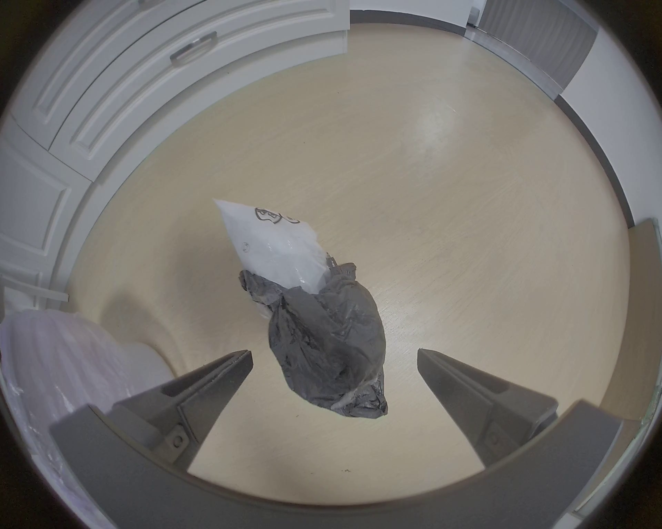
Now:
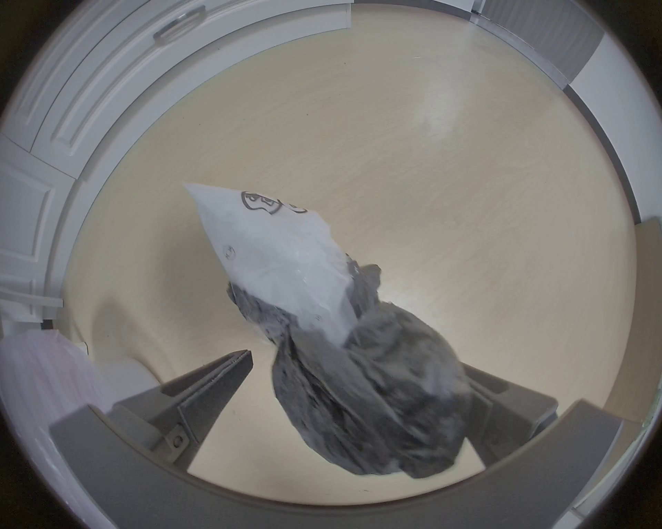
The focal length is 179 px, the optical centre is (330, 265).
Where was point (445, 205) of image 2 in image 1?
[411, 217]
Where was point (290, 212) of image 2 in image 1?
[287, 222]
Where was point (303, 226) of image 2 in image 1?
[296, 232]
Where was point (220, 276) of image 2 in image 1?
[231, 271]
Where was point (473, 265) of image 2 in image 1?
[435, 264]
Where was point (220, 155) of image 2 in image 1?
[232, 174]
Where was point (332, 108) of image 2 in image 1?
[324, 137]
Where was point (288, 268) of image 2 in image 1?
[284, 258]
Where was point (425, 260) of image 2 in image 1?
[393, 260]
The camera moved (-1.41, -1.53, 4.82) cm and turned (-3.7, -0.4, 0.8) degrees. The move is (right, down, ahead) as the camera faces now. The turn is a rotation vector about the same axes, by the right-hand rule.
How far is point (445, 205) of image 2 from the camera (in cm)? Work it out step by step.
Same point in image 1: (411, 217)
Lens distortion: too large to triangulate
Depth by eye ≈ 16.2 cm
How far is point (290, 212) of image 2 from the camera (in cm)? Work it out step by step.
Same point in image 1: (287, 222)
Lens distortion: small
Without the rotation = (287, 222) rotated by (3.7, 0.4, -0.8) degrees = (287, 210)
Shift in x = 287 − 290 = -3 px, too small to triangulate
Depth by eye ≈ 10.6 cm
